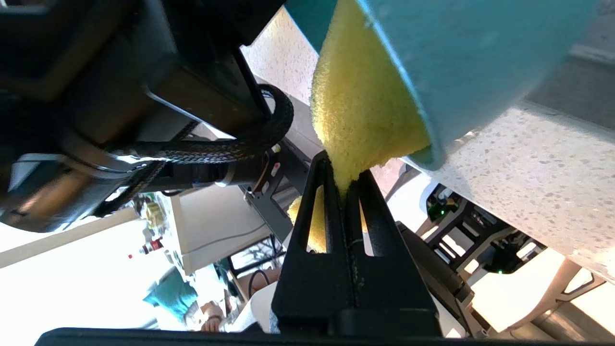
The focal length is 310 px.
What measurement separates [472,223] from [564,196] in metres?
0.730

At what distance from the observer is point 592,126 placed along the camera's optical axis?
211 mm

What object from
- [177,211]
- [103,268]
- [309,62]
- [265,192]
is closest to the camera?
[309,62]

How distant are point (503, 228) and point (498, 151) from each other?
0.754 meters

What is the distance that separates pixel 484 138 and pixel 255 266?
6.659 feet

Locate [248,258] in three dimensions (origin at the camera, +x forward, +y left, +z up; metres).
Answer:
(2.149, 0.420, -0.581)

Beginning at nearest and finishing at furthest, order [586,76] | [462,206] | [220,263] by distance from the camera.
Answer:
[586,76]
[462,206]
[220,263]

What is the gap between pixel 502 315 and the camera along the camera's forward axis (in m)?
0.959

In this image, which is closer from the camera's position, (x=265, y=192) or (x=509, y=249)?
(x=265, y=192)

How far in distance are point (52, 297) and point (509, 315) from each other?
12.491ft

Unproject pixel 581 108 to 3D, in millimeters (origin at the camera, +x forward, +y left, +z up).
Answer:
(214, -190, 46)

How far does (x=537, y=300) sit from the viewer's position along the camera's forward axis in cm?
86.9

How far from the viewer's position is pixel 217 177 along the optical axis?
49.6 centimetres

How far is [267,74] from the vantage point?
1.570 feet

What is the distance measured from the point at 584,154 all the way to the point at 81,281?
400.1 centimetres

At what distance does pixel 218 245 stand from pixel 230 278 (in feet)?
1.109

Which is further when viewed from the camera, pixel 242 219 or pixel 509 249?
pixel 242 219

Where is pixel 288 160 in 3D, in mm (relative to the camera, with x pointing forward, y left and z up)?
(534, 36, 24)

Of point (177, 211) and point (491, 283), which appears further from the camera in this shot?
point (177, 211)

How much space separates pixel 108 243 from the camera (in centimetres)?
319.5

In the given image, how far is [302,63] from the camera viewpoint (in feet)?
1.341

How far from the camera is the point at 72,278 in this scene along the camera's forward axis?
3.065 m

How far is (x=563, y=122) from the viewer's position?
22.0cm
